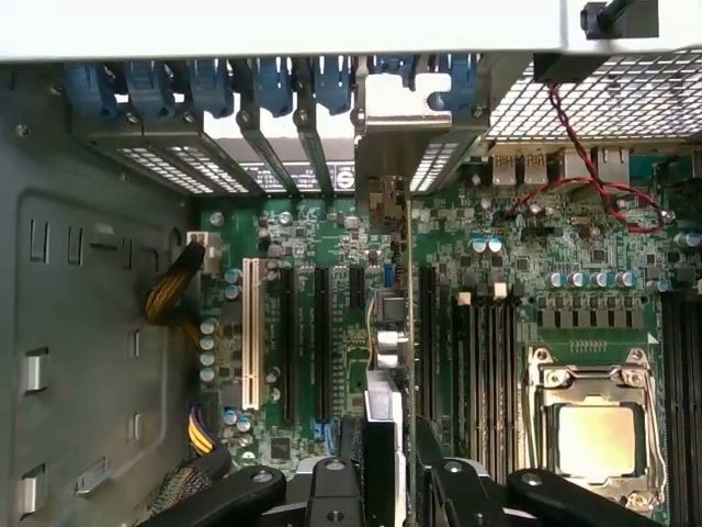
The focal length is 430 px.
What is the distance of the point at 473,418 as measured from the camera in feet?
0.826

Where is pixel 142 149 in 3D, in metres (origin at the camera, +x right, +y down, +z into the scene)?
(-0.082, -0.047, 0.168)

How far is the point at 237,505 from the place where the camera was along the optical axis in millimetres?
89

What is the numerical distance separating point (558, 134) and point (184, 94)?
175 mm

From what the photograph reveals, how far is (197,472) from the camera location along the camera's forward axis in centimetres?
19.0

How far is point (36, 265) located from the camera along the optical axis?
14.0 cm

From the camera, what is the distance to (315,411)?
25.1 centimetres

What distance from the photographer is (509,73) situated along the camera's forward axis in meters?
0.150

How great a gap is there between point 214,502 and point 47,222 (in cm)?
11.4

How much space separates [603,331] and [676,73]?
15.3cm

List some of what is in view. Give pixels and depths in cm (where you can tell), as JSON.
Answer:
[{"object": "gpu", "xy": [384, 331]}, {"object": "glossy green motherboard", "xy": [527, 235], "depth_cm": 25.8}]

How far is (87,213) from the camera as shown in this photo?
167 mm

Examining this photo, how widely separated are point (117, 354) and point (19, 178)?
8.5cm

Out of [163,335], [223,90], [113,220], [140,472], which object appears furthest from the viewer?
[163,335]

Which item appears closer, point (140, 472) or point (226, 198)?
point (140, 472)

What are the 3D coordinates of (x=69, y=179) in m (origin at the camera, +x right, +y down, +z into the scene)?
(-0.102, -0.032, 0.155)

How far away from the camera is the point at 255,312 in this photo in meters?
0.248

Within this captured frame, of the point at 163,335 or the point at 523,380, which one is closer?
the point at 163,335
